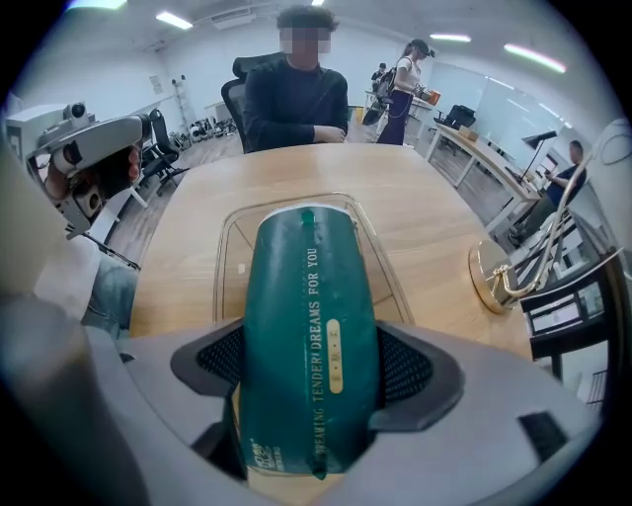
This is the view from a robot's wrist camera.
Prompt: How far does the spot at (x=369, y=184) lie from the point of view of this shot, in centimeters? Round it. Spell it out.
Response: Thirty-two centimetres.

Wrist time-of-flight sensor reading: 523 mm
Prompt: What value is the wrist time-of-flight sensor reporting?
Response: The wrist time-of-flight sensor is reporting 523 mm.

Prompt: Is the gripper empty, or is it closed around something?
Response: Closed around something

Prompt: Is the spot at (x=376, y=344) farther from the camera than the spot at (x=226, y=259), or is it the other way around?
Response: The spot at (x=226, y=259).

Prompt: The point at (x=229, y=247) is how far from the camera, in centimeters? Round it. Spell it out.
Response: Twenty-four centimetres.

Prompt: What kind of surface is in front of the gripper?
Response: A light wooden table

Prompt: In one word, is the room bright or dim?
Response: Bright

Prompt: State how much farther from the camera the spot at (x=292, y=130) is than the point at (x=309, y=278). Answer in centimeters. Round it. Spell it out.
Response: Forty-five centimetres.

